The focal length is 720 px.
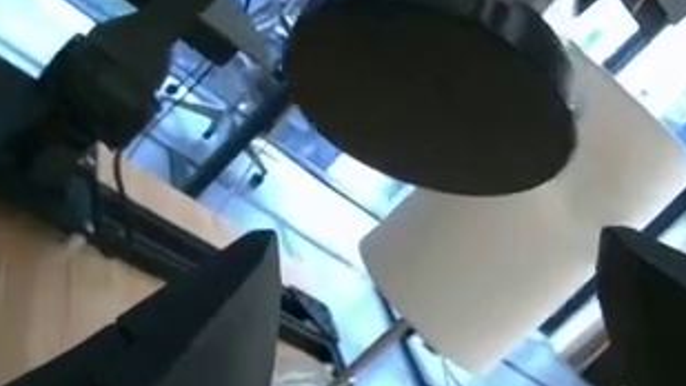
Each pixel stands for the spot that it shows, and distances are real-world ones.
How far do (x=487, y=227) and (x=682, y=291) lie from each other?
1.555 ft

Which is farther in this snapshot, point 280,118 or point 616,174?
point 280,118

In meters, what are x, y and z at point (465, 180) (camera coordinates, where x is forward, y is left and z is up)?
(0.113, -0.019, 0.002)

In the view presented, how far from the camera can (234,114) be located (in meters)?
3.113

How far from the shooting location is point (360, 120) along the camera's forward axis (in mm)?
110

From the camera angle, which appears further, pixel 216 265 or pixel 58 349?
pixel 58 349

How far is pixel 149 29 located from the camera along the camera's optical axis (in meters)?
0.570

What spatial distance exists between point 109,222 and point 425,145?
0.604m

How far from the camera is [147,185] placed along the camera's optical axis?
806mm

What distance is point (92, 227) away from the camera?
0.635m

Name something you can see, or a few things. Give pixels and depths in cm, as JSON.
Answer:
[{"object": "hourglass", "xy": [438, 65], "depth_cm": 9.4}]

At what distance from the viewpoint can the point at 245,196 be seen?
10.621 feet

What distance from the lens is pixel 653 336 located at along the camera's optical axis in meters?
0.088

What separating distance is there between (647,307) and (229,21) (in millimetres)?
975

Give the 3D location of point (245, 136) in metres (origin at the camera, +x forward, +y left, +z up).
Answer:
(2.865, 0.381, 0.230)

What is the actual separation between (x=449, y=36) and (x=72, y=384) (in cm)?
5.7

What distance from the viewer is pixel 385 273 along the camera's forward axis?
58.1 centimetres

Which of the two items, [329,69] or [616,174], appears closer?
[329,69]
